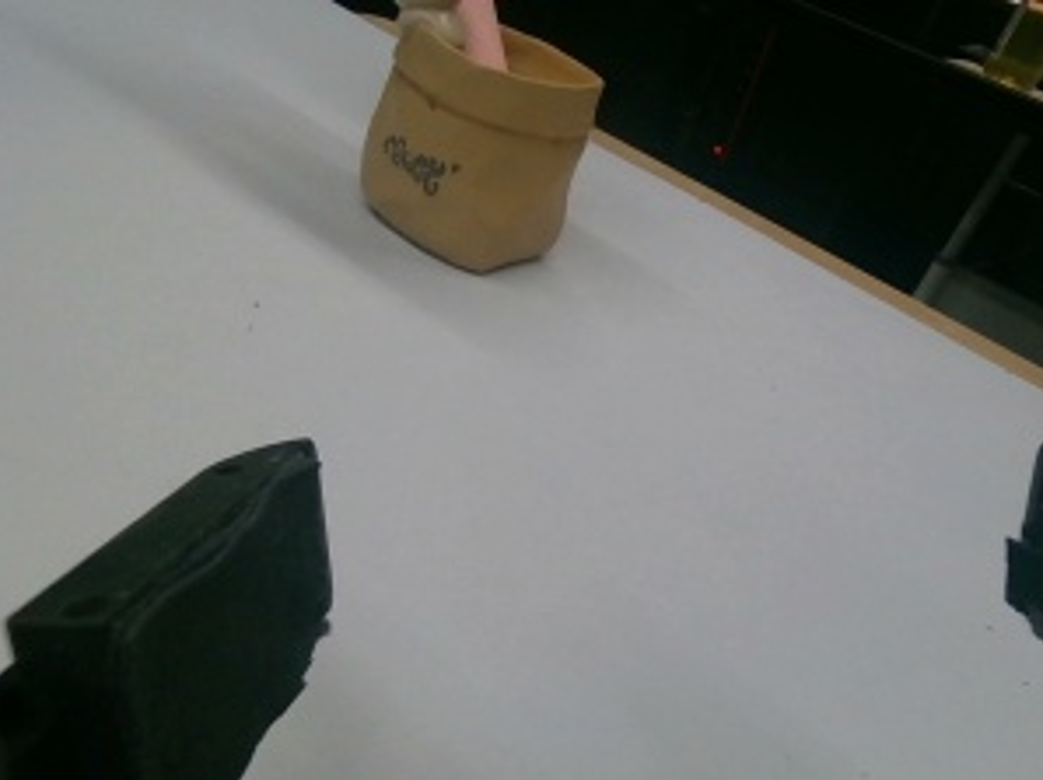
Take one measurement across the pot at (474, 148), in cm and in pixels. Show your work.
Real size ~ 8.0 cm
Edges: (371, 115), (572, 175)
Apparent size = sqrt((572 - 371)**2 + (175 - 115)**2) = 210 px
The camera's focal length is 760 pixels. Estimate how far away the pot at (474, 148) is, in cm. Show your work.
Distance = focal length * real size / apparent size = 760 * 8.0 / 210 = 29.0 cm
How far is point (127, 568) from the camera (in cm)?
6.1
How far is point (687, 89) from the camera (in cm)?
170.2
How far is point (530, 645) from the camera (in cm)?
16.9
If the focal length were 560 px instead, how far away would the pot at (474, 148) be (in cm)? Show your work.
Distance = focal length * real size / apparent size = 560 * 8.0 / 210 = 21.3 cm
